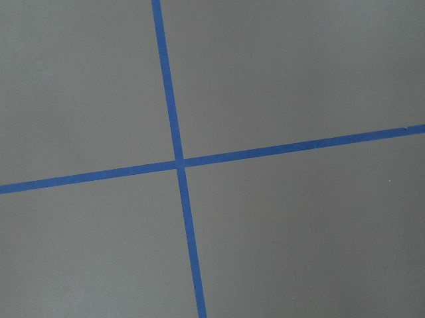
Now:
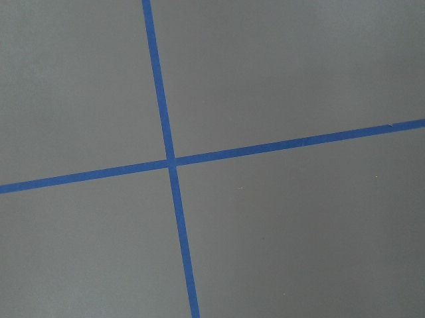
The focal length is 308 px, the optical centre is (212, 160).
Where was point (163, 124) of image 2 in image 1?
[171, 125]
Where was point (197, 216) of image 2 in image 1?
[205, 218]
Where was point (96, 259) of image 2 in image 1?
[103, 260]
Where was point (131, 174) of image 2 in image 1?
[139, 175]
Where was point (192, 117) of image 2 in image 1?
[202, 117]
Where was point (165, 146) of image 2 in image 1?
[174, 147]
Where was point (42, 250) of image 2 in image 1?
[47, 251]
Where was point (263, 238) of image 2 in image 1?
[272, 242]
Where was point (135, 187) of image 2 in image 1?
[142, 189]
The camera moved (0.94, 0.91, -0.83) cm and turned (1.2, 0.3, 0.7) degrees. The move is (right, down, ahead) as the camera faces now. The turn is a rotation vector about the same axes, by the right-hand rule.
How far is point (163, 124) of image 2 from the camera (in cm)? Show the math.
Match in image 1: (171, 125)
Lens distortion: small
Corrected for the turn = (171, 125) rotated by (-1.2, -0.3, -0.7) degrees = (169, 132)
Shift in y = 132 - 124 = 8 px, too small to triangulate
Depth by eye ≈ 36.8 cm
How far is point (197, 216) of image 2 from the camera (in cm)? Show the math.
Match in image 1: (205, 218)
Lens distortion: small
Corrected for the turn = (205, 218) rotated by (-1.2, -0.3, -0.7) degrees = (204, 225)
Shift in y = 225 - 216 = 9 px, too small to triangulate
Depth by eye ≈ 37.0 cm
